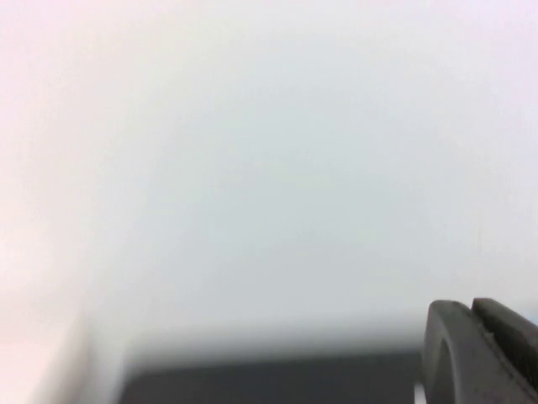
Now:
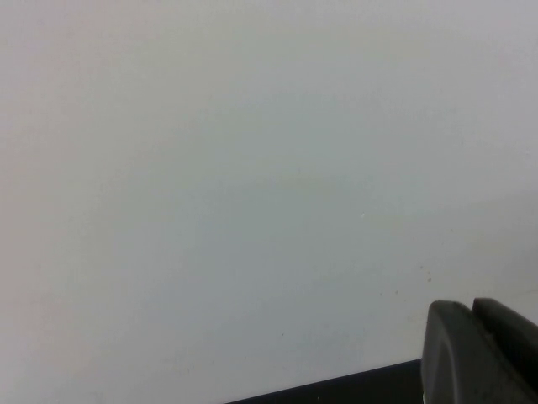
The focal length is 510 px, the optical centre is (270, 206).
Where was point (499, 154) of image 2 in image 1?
out of view
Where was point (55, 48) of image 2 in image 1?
out of view
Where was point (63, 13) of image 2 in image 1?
out of view
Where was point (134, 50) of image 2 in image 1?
out of view
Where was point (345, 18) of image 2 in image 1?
out of view
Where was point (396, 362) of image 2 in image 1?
hidden
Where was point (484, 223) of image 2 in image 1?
out of view
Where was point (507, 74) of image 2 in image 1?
out of view
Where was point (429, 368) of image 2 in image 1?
on the gripper
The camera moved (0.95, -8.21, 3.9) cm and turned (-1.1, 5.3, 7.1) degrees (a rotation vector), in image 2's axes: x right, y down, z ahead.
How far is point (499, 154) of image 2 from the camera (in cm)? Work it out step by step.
Same point in image 1: out of view, so can't triangulate
Depth ≈ 60.1 cm
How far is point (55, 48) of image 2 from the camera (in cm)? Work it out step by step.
Same point in image 1: out of view, so can't triangulate
Depth ≈ 47.9 cm
